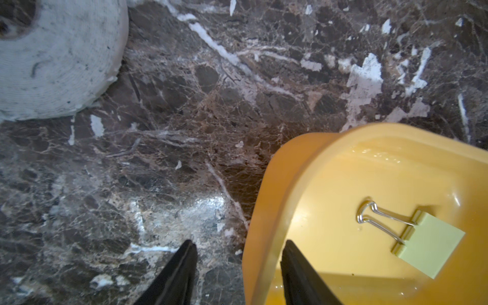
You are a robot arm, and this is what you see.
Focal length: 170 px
(1) how far forward must the claw go to be level with the white tape roll at [60, 64]
Round it.
Solution: 5 centimetres
(2) lateral/vertical alignment correction for the white tape roll at [60, 64]
Round it.
Solution: left by 10 centimetres, up by 9 centimetres
